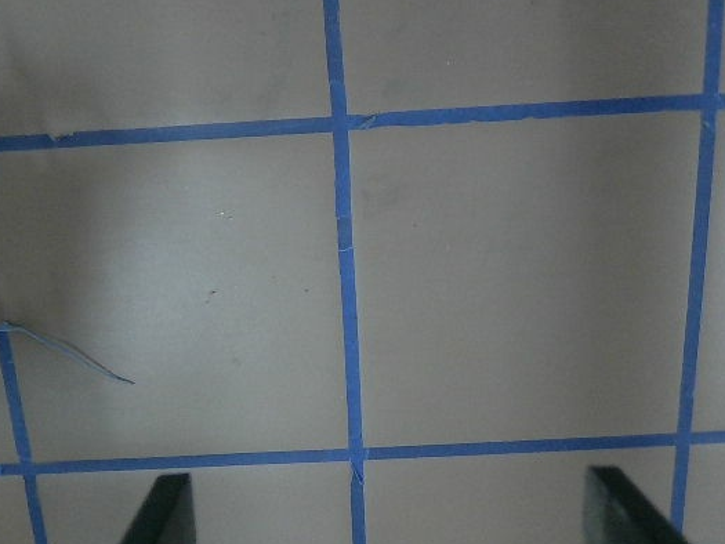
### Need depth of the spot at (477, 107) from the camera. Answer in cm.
41.2 centimetres

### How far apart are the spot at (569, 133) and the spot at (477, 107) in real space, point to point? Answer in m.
0.064 metres

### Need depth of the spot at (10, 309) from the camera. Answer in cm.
44.2 centimetres

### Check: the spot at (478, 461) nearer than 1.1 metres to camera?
Yep

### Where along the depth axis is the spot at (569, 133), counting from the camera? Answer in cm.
41.8 centimetres

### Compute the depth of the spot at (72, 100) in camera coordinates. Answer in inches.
15.9 inches

